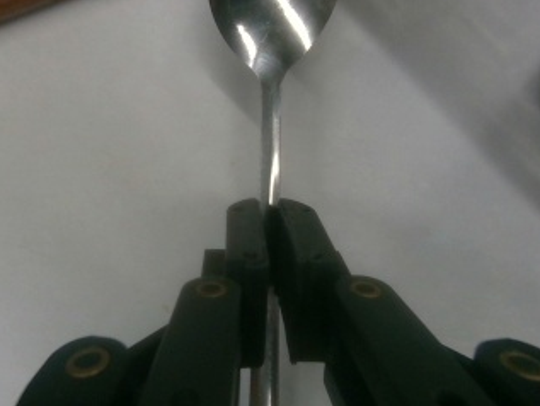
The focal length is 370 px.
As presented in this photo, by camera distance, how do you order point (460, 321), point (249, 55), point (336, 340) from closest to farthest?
point (336, 340) < point (249, 55) < point (460, 321)

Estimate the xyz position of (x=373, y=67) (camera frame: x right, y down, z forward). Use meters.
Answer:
(0.033, -0.044, 0.123)

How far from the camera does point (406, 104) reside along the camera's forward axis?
4.85 inches

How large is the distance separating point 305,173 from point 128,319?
7.8 centimetres

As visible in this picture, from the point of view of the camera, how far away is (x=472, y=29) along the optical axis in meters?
0.123

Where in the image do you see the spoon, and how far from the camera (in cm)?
[270, 50], 8.8 cm

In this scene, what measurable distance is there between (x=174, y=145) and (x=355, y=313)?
0.280 ft

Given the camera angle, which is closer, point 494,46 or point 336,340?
point 336,340

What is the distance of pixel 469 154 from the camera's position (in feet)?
0.404

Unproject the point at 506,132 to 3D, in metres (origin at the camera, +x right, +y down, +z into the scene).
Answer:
(0.074, -0.022, 0.123)

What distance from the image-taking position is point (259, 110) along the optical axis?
123 mm

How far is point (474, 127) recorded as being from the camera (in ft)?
0.404

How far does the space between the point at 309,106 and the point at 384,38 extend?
3.2 centimetres

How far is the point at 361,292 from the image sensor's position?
0.067m

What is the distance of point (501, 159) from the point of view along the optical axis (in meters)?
0.123

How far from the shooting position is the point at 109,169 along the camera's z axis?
0.404 ft

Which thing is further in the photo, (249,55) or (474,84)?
(474,84)

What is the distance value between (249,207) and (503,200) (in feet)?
0.276
